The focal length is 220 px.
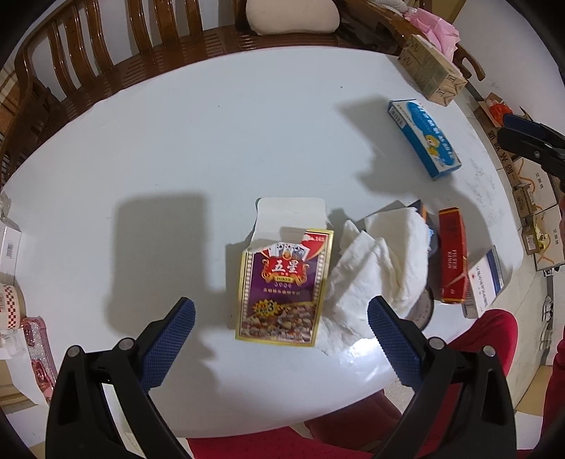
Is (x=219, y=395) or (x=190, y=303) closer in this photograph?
(x=190, y=303)

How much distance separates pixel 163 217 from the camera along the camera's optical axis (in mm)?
178

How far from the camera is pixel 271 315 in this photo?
0.142 m

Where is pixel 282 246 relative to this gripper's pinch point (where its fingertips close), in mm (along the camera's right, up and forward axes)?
(1, 29, 11)

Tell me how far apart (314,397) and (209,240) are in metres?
0.169

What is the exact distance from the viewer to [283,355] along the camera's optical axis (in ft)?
0.526

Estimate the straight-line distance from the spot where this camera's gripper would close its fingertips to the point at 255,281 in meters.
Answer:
0.021

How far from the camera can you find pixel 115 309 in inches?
6.08

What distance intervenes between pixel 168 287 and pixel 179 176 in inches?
4.12

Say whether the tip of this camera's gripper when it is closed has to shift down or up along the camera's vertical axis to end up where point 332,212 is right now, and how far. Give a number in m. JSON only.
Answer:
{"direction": "up", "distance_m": 0.057}

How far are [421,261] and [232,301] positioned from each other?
14.5cm

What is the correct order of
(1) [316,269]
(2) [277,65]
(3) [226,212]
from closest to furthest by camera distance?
(1) [316,269], (3) [226,212], (2) [277,65]

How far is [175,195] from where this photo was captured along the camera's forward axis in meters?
0.184

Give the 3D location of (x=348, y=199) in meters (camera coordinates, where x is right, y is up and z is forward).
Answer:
(0.063, 0.035, 0.194)

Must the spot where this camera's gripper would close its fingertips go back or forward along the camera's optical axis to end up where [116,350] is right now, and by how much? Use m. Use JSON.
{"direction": "back", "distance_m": 0.074}

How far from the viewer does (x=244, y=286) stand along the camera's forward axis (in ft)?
0.465

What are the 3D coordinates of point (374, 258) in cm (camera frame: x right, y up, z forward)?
(6.2, -1.4, 13.4)

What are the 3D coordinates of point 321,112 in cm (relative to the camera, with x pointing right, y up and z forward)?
(4.7, 14.5, 21.8)

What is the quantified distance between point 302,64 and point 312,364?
14.54 inches

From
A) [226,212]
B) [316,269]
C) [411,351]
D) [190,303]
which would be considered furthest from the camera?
[226,212]

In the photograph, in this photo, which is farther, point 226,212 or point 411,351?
point 226,212

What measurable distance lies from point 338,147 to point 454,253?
156 millimetres

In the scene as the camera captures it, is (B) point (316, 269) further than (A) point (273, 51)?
No

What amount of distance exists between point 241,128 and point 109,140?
0.594ft

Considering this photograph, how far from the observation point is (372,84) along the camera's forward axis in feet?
0.799

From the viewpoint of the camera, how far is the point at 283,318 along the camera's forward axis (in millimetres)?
143

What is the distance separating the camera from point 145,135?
7.78 inches
